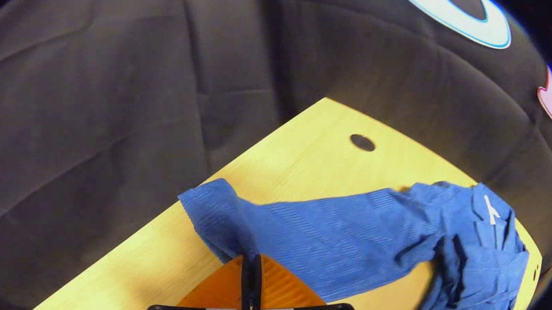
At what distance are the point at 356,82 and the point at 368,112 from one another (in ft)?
0.273

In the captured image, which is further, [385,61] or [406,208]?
[385,61]

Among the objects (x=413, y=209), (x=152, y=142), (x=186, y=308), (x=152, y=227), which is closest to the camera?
(x=186, y=308)

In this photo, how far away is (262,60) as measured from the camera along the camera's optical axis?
1.739 feet

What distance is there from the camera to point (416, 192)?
0.277 m

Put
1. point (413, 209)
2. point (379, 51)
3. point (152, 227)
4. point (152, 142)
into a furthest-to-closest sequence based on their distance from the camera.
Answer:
point (152, 142) > point (379, 51) > point (413, 209) > point (152, 227)

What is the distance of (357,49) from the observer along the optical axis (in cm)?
39.3

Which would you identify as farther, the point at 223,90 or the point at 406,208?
the point at 223,90

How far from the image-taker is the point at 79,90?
29.9 centimetres

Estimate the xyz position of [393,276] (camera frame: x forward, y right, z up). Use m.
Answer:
(0.183, 0.138, -0.146)

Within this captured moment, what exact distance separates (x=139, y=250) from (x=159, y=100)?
40.8 centimetres

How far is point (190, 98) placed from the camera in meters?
0.511

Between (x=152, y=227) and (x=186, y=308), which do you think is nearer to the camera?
(x=186, y=308)

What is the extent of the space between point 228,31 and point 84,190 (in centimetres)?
56.3

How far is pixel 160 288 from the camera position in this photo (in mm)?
145

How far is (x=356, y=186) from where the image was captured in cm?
28.5

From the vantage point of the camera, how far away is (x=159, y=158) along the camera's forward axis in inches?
19.68

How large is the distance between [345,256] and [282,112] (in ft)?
1.604

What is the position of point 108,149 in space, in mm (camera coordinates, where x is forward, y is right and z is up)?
(393, -375, 28)

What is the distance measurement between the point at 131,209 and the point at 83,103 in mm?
333

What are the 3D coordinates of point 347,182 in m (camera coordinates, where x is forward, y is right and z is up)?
(0.288, 0.099, -0.040)

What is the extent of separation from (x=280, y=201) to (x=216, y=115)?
41.8 cm

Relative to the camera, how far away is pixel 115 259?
156mm
